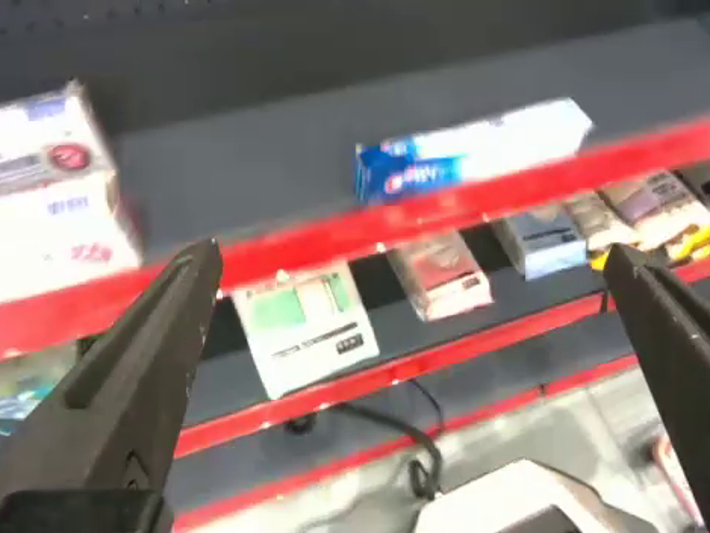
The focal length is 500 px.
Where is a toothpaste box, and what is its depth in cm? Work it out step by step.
Position in the image: (429, 161)
Edge pixels: (356, 178), (590, 123)
Span in the image = sqrt((590 - 356)^2 + (178 - 123)^2) = 240 px
Physical span ≈ 19.5 cm
Depth = focal length * physical span / span in the image = 500 * 19.5 / 240 = 40.6 cm
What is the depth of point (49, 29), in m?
0.482
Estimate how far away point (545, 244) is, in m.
0.822
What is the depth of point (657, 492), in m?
1.196
